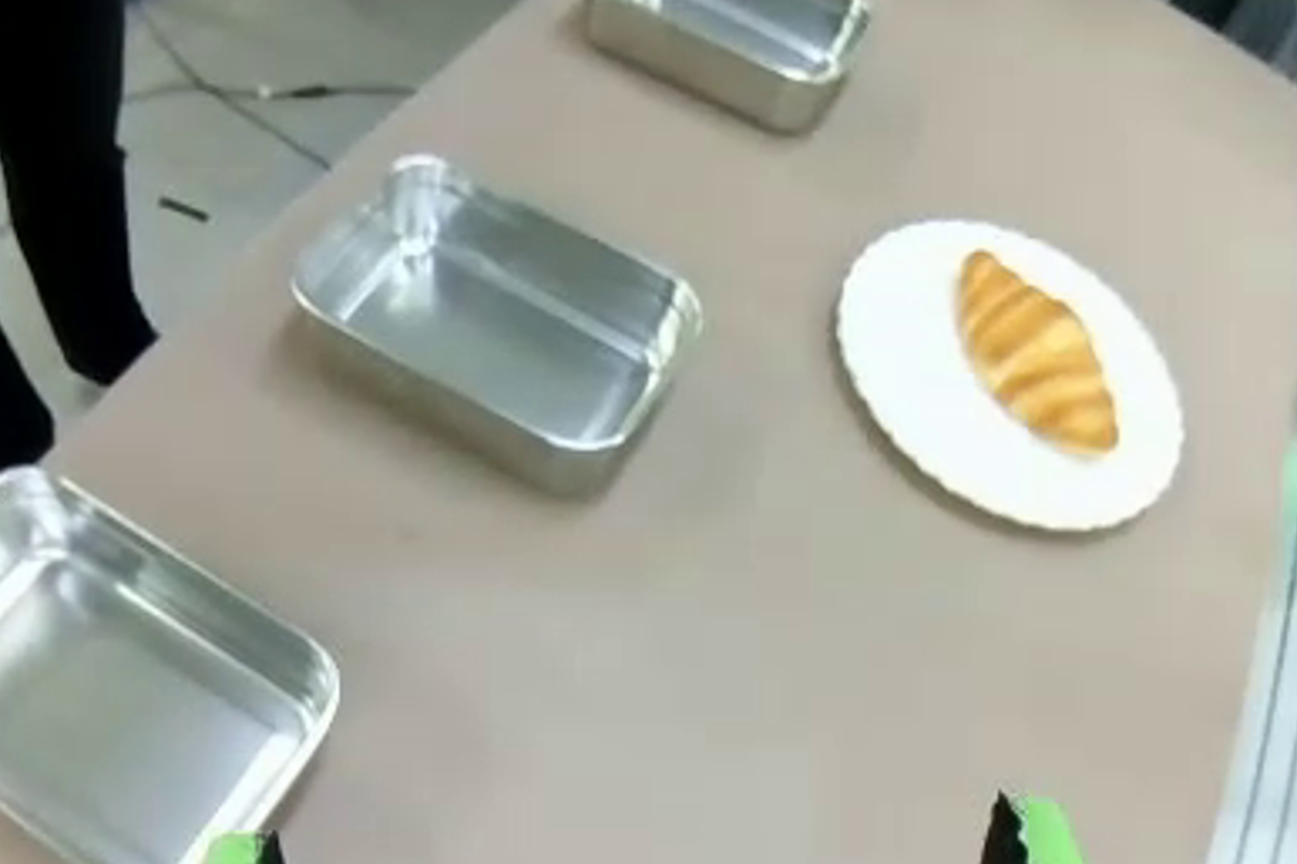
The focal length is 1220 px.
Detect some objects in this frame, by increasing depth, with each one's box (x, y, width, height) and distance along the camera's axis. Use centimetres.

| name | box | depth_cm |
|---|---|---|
| silver metal tray | [292, 158, 410, 336] | 63.6 |
| croissant | [958, 252, 161, 205] | 65.4 |
| white plate | [837, 222, 346, 309] | 67.0 |

